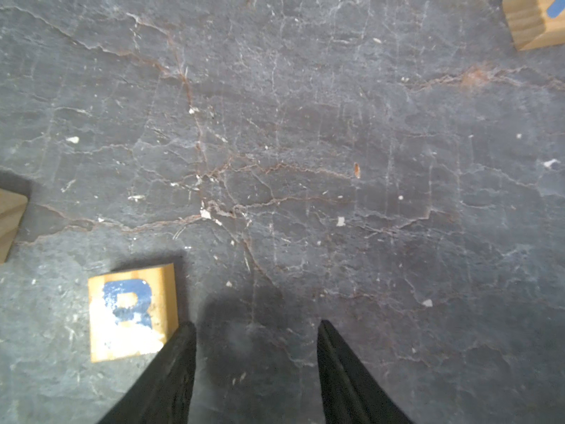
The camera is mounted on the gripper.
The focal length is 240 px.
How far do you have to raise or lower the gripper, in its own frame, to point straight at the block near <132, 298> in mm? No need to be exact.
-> 16 millimetres up
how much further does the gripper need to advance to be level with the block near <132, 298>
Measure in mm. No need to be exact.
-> 5 millimetres
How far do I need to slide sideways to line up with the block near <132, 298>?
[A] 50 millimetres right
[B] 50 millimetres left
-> B
